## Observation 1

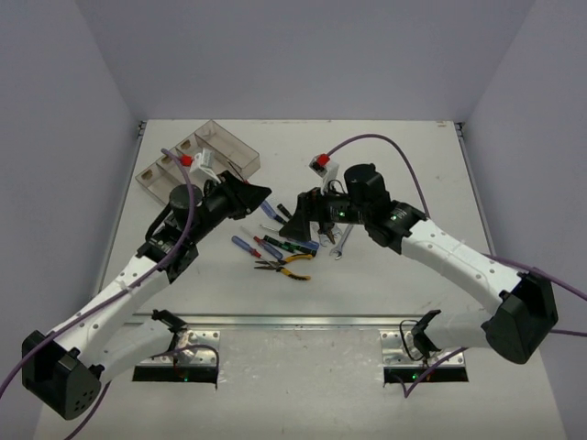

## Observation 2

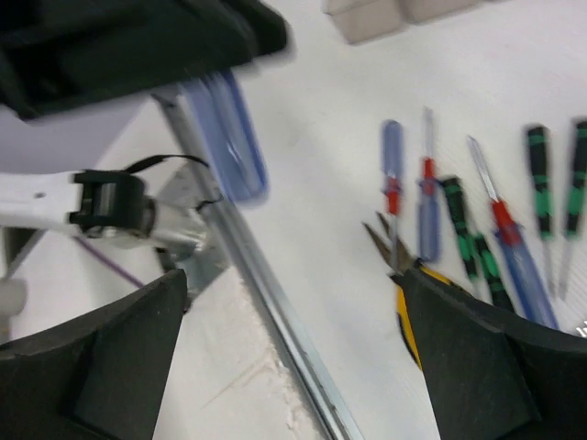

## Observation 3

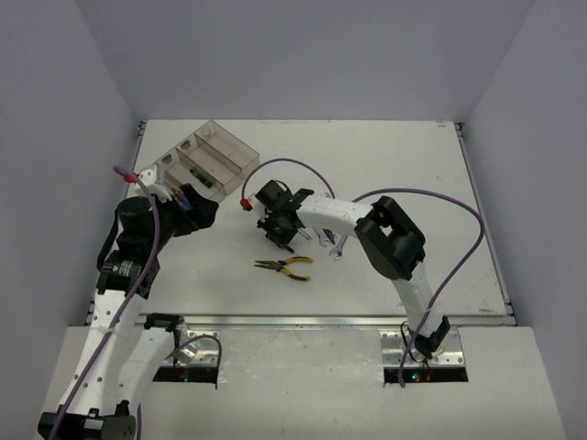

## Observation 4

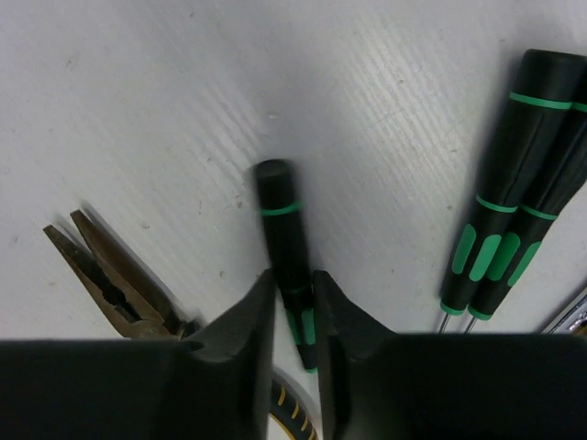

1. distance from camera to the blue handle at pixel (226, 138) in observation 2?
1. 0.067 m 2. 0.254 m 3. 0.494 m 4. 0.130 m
4.
